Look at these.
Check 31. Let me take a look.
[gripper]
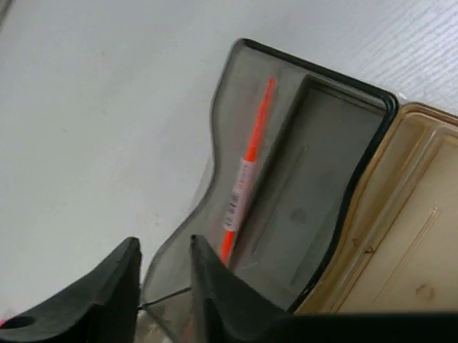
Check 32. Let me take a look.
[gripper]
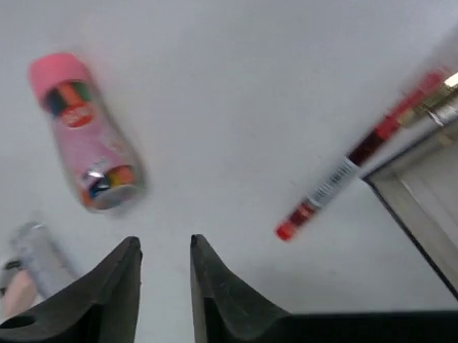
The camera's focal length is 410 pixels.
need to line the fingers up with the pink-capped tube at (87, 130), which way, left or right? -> Left
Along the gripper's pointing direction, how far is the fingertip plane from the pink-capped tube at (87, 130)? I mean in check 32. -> 13.4 centimetres
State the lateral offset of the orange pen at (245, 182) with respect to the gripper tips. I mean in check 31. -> Right 4.3 centimetres
